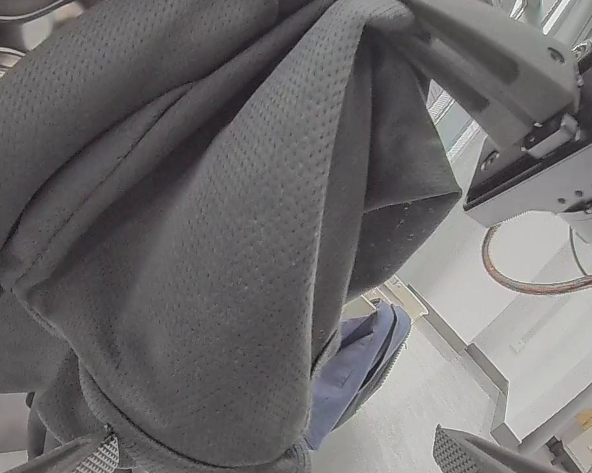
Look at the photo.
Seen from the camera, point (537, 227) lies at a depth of 1925 mm.
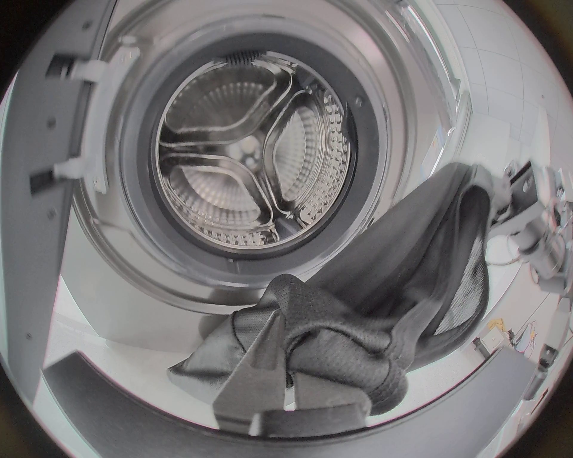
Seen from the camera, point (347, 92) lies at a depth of 151 mm.
